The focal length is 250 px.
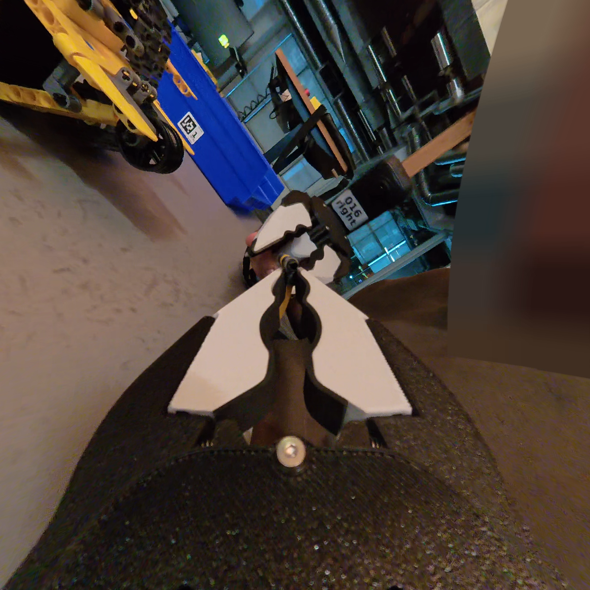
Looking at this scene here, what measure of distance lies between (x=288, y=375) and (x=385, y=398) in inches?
8.25

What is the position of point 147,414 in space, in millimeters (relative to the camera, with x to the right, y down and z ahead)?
(-37, 30, 63)

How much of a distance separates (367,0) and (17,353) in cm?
526.5

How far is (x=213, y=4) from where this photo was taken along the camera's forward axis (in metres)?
4.145

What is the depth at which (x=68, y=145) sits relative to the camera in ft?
0.597

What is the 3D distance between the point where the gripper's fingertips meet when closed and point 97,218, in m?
0.137

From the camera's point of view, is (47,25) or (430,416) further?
(47,25)

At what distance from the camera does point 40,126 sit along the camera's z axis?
16.8cm

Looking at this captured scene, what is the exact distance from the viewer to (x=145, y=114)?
136 mm

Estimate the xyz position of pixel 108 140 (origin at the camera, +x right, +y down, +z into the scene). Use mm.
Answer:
(-142, -118, 189)

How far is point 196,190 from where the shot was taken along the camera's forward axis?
1.201ft

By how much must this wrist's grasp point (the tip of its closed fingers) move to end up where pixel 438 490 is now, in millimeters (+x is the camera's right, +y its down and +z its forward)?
(27, 51, -106)

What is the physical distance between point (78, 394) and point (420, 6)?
4403 mm

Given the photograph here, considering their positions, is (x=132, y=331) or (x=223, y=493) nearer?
(x=223, y=493)

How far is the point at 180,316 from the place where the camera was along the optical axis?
17.9 cm

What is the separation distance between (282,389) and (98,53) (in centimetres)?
26.0

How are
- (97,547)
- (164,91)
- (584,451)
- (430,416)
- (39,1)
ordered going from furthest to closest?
1. (164,91)
2. (584,451)
3. (39,1)
4. (430,416)
5. (97,547)

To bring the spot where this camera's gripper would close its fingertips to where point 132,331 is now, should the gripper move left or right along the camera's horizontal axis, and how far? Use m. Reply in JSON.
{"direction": "left", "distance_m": 0.091}

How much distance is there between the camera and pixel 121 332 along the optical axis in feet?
0.434

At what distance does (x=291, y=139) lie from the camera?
1508 mm

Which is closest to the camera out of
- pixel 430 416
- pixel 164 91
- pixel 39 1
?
pixel 430 416

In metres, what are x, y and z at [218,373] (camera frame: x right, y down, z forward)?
(-0.023, 0.023, 0.073)

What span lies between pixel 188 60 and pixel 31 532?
0.553 meters

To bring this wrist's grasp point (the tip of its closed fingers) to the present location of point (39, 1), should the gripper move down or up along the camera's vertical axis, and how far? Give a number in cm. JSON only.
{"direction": "up", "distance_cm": 11.2}

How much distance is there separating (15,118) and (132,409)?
8.34 inches

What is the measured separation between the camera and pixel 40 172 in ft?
0.482

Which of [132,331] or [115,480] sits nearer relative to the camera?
[115,480]
